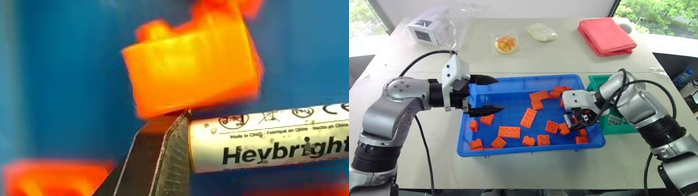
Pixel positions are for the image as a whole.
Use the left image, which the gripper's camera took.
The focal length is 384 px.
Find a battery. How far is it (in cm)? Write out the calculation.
Location: (282, 135)
Endpoints: (281, 110), (287, 164)
Apparent span = √((287 − 281)² + (164 − 110)²) = 54 px
True span ≈ 1.4 cm
Depth = focal length × true span / apparent span = 384 × 1.4 / 54 = 10.0 cm
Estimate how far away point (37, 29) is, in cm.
11.1
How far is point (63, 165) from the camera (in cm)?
10.8
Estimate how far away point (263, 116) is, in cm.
9.8
